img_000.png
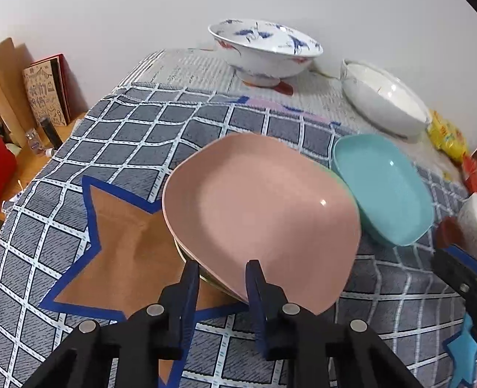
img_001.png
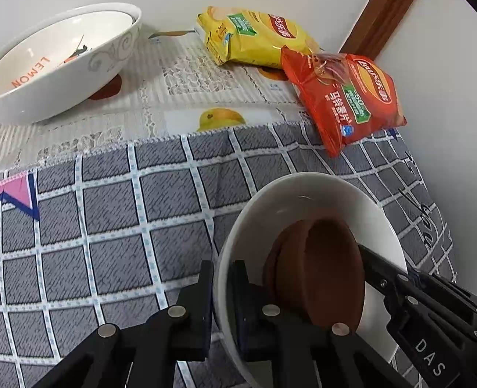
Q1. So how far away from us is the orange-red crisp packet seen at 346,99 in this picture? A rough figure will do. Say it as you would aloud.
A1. one hundred eighty-seven millimetres

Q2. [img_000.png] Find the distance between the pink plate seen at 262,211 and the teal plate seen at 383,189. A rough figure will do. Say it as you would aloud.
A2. one hundred seventy millimetres

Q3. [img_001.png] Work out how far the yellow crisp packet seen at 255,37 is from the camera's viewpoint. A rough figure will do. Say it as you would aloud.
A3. two hundred eleven millimetres

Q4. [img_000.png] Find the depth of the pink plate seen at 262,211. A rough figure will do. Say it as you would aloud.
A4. one hundred eighty-six millimetres

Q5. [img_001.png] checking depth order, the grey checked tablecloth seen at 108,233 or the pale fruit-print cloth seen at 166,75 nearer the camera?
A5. the grey checked tablecloth

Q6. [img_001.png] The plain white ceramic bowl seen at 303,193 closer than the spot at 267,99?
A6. yes

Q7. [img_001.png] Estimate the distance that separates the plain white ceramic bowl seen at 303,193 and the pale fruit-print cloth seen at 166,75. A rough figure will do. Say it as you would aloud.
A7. one hundred eighty-nine millimetres

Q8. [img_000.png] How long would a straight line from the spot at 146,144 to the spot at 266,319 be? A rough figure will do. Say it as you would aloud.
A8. two hundred four millimetres

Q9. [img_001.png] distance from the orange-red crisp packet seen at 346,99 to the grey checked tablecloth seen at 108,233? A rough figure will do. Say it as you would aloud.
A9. two hundred twenty-nine millimetres

